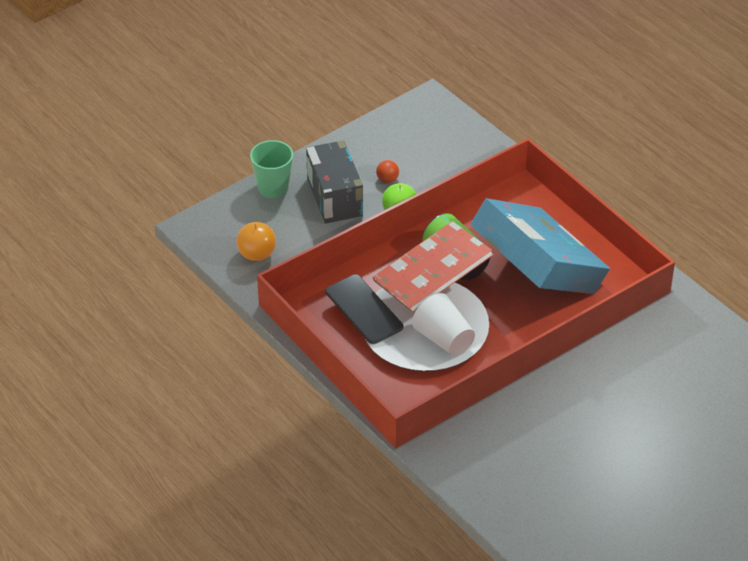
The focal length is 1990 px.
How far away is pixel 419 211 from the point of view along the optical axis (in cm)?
357.9

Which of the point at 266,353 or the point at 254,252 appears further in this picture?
the point at 266,353

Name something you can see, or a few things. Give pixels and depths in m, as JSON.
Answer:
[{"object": "cup", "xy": [272, 167], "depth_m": 3.673}, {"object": "box", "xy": [539, 247], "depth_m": 3.361}]

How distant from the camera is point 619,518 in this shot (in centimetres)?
313.8

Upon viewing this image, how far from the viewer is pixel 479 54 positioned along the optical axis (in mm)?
4998

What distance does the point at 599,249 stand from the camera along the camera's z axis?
11.664 ft

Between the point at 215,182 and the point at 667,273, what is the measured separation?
152.7cm

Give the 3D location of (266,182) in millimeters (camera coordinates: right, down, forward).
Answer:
(-196, -178, 3619)

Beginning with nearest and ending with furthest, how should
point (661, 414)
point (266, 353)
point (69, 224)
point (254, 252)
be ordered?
1. point (661, 414)
2. point (254, 252)
3. point (266, 353)
4. point (69, 224)

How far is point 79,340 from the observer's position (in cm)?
431.7

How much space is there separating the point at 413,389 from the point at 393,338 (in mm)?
116

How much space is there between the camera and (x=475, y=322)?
3414 millimetres

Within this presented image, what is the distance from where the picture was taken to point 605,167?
4.706 m

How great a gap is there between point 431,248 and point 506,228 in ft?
0.448

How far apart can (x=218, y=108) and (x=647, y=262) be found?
165.3cm

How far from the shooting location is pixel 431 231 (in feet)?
11.482

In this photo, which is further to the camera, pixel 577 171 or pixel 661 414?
pixel 577 171

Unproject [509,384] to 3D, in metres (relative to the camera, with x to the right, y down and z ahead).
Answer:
(0.227, 0.174, 3.335)
